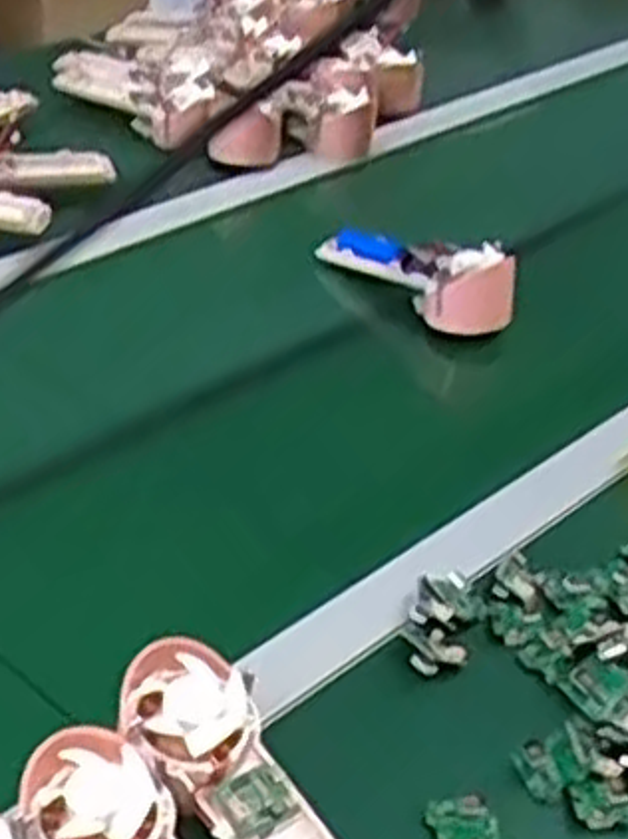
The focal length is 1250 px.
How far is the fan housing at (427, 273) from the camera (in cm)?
94.2
